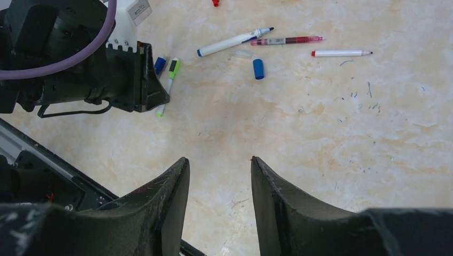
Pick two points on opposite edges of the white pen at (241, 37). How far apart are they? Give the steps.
True span ≈ 13.9 cm
Edge pixels: (198, 53), (273, 27)
Apparent span = √((273 - 198)² + (53 - 27)²) = 79 px
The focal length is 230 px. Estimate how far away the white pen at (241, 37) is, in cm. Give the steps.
Distance = focal length · true span / apparent span = 230 · 13.9 / 79 = 40.5 cm
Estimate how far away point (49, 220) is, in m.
0.033
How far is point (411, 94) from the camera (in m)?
0.322
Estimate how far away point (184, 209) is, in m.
0.119
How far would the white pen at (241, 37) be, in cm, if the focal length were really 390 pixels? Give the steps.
Distance = focal length · true span / apparent span = 390 · 13.9 / 79 = 68.6 cm
